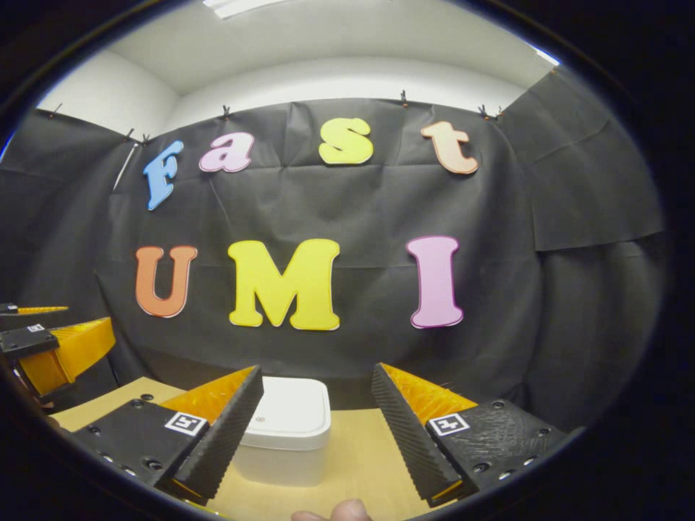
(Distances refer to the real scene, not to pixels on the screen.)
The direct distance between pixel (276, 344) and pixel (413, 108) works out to 115.1 cm.
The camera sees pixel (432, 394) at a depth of 9.8 cm.
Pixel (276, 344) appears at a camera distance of 62.1 cm.
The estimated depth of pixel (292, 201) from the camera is 71.3 cm.
